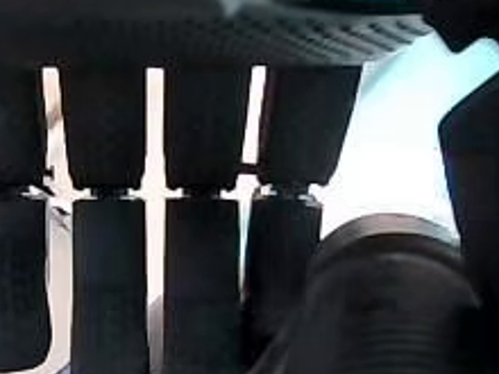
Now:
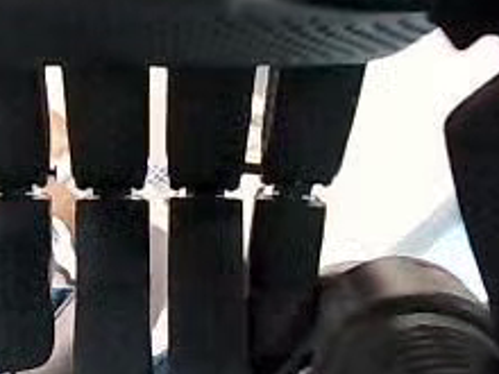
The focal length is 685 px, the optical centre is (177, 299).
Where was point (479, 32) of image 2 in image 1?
on the gripper
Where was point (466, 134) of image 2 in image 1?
on the gripper
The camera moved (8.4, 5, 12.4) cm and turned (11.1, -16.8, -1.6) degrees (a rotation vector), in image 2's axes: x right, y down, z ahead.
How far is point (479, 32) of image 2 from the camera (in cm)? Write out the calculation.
Same point in image 1: it moves with the camera, so can't triangulate
Depth by eye ~ 6.4 cm
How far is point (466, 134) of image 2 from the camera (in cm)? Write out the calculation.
Same point in image 1: it moves with the camera, so can't triangulate
Depth by eye ~ 6.7 cm
